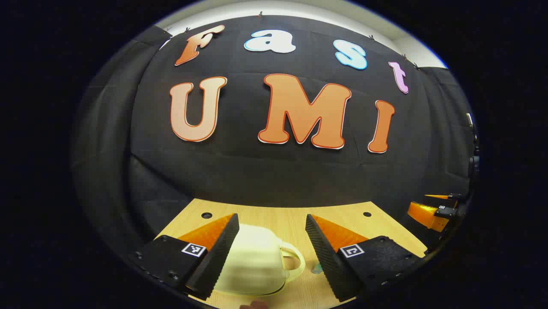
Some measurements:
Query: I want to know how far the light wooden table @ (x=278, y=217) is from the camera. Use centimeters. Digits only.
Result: 56.8
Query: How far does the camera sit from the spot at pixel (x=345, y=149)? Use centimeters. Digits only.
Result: 53.3
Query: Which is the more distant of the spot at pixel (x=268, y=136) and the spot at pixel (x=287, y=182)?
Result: spot at pixel (x=287, y=182)
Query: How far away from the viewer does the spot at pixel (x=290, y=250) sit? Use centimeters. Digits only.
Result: 31.9
